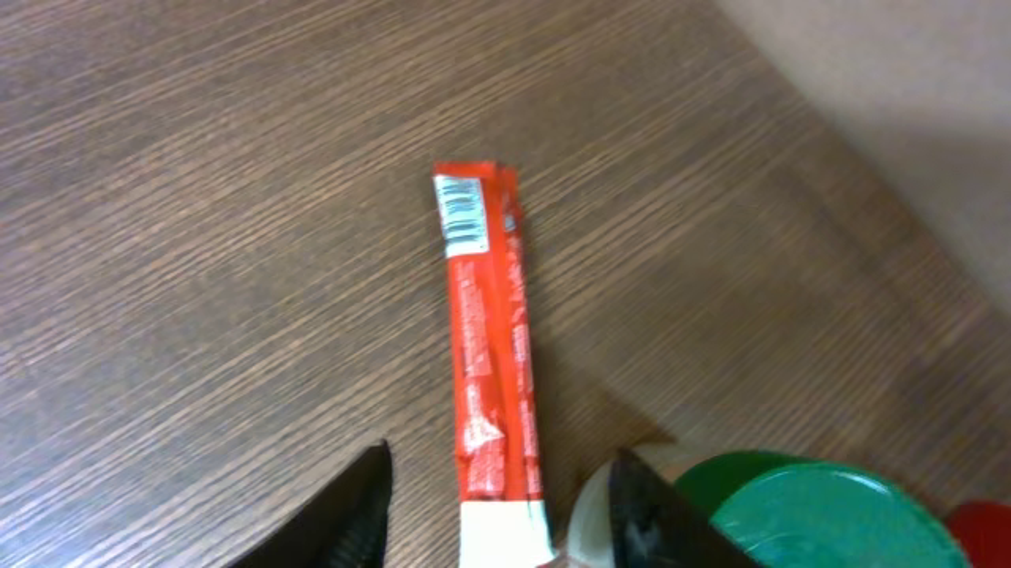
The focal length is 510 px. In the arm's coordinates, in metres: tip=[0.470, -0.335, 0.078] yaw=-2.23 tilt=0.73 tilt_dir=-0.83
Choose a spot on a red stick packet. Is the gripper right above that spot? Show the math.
Red stick packet: pixel (503, 521)
Where the gripper would land: (464, 452)
Error right in the image: about 0.013 m
Error up in the image: about -0.022 m
Image right, in the arm's axes = (cos(yaw), sin(yaw)) = (cos(-2.23), sin(-2.23)) = (-0.612, -0.790)
Image up, in the arm's axes = (-sin(yaw), cos(yaw)) = (0.790, -0.612)
Move = error right * image right + error up * image up = 0.013 * (-0.612, -0.790) + (-0.022) * (0.790, -0.612) = (-0.025, 0.003) m
New position = tip + move = (0.470, -0.335) + (-0.025, 0.003) = (0.445, -0.332) m
Length of the move = sqrt((-0.025)^2 + 0.003^2) = 0.025 m
Lined up (within 0.02 m)? 0.025 >= 0.02, so no
